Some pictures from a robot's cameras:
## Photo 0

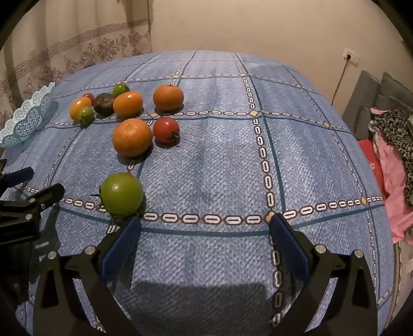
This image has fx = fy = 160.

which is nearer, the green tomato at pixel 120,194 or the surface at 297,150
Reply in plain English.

I'd say the green tomato at pixel 120,194.

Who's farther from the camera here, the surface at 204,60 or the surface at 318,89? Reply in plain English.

I'd go with the surface at 318,89.

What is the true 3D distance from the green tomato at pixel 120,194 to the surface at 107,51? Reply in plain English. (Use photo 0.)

Straight line: 34.0 inches.

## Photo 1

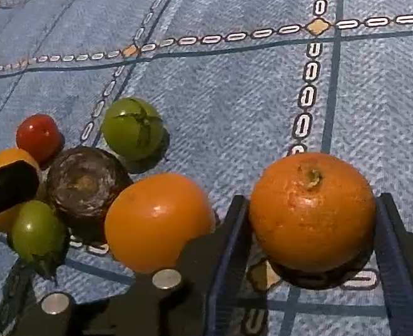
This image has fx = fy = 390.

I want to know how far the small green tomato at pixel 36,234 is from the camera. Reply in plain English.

The camera is 6.5 inches from the small green tomato at pixel 36,234.

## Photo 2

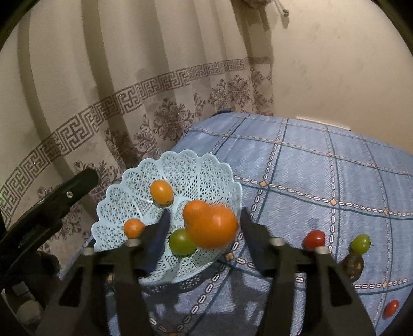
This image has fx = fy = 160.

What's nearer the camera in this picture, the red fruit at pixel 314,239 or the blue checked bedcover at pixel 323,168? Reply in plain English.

It's the red fruit.

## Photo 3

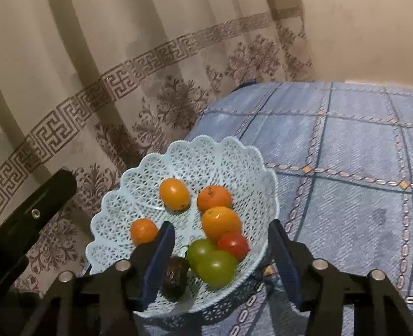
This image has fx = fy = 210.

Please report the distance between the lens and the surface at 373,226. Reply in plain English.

The surface at 373,226 sits about 5.7 inches away.

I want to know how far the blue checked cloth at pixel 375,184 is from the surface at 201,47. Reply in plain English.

It's about 19.4 inches.

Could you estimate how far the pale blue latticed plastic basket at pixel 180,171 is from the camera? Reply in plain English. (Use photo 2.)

Close to 10.9 inches.

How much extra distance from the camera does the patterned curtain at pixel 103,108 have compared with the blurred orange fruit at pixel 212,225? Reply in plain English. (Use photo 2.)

Just about 6.1 inches.

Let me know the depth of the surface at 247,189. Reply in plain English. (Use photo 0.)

The camera is 5.0 inches from the surface at 247,189.

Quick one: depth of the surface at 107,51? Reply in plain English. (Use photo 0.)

It's roughly 20.2 inches from the lens.

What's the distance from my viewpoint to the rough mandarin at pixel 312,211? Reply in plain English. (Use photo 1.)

4.0 inches.

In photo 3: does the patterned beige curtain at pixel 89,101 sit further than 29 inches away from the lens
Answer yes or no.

no

